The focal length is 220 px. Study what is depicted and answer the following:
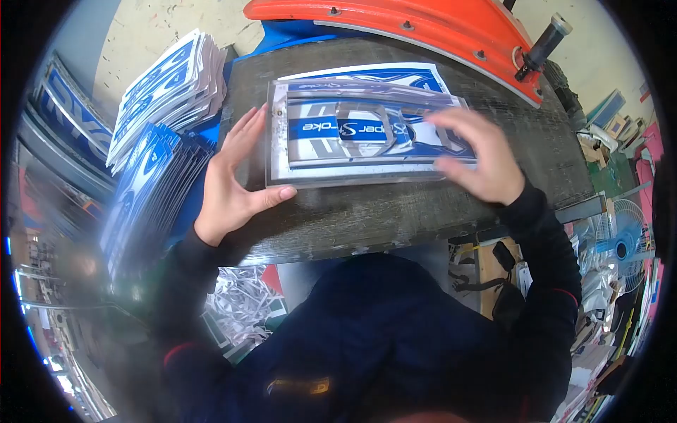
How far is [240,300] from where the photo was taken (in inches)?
48.68

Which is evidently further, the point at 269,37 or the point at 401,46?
the point at 269,37

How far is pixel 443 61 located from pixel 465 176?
32.0 centimetres

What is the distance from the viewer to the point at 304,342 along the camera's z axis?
227 mm

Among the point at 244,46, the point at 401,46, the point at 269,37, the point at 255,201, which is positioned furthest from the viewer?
the point at 244,46

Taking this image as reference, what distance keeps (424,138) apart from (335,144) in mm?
133

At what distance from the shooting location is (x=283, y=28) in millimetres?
413

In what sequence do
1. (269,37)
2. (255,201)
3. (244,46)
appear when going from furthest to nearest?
(244,46) > (269,37) > (255,201)

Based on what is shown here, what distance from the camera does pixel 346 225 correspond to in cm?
28.4

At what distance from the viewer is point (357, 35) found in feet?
1.232

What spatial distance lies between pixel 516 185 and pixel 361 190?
207 millimetres

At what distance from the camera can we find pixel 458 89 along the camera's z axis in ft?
1.058

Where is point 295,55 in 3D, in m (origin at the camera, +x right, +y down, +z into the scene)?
(-0.089, -0.313, 0.353)

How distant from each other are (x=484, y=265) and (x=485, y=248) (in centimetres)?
5.2

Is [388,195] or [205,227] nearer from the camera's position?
[205,227]

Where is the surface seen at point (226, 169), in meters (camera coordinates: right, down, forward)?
(-0.119, -0.042, 0.204)

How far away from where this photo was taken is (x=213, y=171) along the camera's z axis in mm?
204

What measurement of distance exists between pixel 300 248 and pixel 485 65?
0.458m

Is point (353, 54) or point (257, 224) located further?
point (353, 54)

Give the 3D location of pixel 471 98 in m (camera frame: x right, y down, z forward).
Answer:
(0.252, -0.211, 0.317)

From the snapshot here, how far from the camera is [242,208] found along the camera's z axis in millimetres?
209

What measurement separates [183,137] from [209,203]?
0.813 ft

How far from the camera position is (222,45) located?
0.705m
